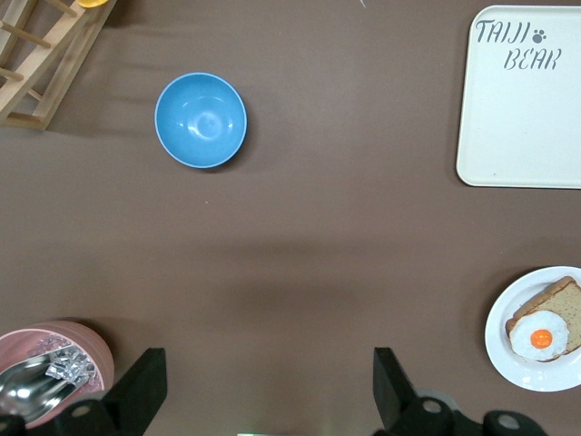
[request] What's the minimum gripper opening that fits around the blue bowl at pixel (201, 113)?
1: 20.4 centimetres
2: 13.3 centimetres
3: 31.2 centimetres
4: 47.8 centimetres
[reply] 2
[request] the depth at the bread at pixel (559, 299)?
1: 55.9 centimetres
2: 95.5 centimetres
[reply] 1
